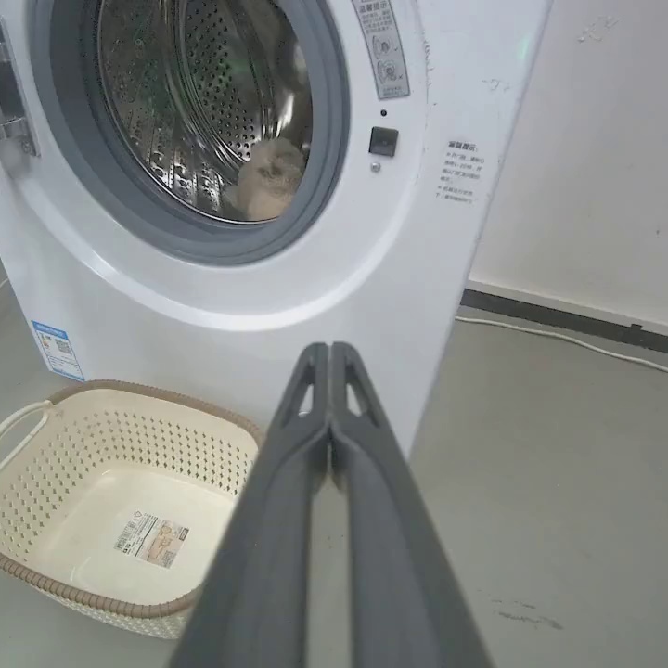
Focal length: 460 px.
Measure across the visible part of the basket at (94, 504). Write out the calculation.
Real size ≈ 25.4 cm
Edges: (55, 599), (144, 386)
Apparent size = sqrt((144 - 55)^2 + (599 - 386)^2) = 231 px
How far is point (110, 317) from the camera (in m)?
0.618
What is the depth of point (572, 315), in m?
0.956
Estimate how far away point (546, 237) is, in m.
0.889
